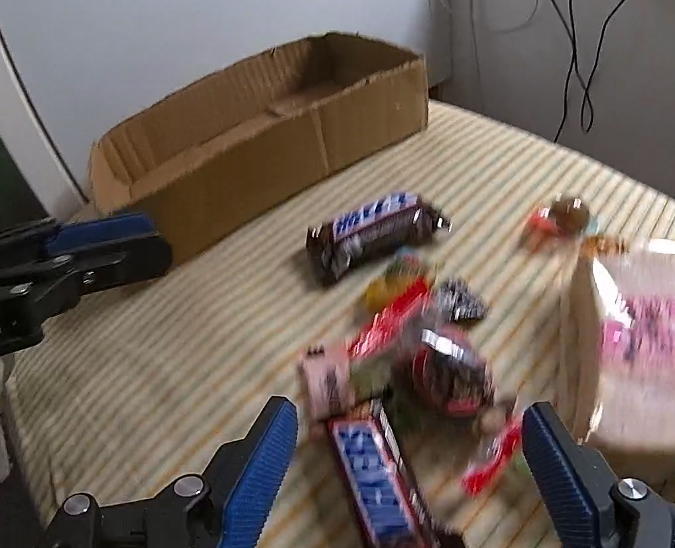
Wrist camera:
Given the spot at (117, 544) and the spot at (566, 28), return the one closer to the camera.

The spot at (117, 544).

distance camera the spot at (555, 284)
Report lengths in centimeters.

19.6 cm.

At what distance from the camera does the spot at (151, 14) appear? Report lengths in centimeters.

32.3 cm.

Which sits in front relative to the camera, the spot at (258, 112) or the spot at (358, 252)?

The spot at (358, 252).

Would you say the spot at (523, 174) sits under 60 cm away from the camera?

Yep.

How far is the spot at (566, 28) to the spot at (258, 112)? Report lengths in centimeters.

44.3 cm.

